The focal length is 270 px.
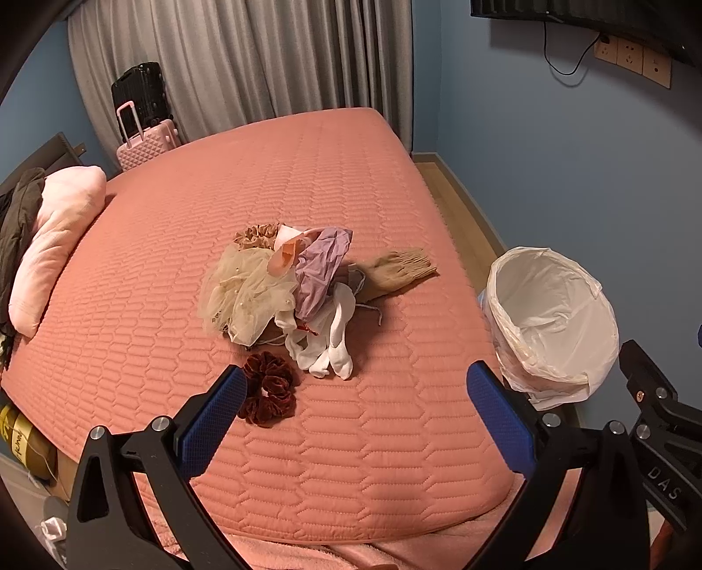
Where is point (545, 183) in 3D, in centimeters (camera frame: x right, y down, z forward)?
(61.0, -33.2, 66.9)

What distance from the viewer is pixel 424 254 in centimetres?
36.9

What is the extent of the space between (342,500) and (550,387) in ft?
0.79

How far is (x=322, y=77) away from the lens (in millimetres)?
1217

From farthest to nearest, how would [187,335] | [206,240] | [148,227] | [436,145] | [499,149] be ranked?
[436,145] → [499,149] → [148,227] → [206,240] → [187,335]

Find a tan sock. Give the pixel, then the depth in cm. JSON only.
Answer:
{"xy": [397, 268], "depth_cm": 33.9}

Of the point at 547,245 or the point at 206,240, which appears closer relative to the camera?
the point at 206,240

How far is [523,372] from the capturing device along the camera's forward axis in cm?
24.3

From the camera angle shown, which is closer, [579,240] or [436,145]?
[579,240]

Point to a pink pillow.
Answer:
(57, 233)

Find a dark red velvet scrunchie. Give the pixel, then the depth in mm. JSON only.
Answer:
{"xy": [268, 388], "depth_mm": 242}

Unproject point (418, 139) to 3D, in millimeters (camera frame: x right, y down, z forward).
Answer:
(419, -991, 1596)

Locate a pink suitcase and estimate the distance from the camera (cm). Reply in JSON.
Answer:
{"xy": [147, 143], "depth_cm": 114.3}

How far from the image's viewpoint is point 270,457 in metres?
0.22

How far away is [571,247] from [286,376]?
2.657 ft

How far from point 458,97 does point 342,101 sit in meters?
0.68

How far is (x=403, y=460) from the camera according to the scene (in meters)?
0.21

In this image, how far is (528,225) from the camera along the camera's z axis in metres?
0.82

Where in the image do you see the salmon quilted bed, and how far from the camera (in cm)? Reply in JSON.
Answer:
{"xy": [220, 228], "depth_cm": 47.3}

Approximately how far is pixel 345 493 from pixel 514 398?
20.4 centimetres

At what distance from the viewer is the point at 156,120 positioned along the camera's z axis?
3.729ft

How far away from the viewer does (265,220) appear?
47.0 cm
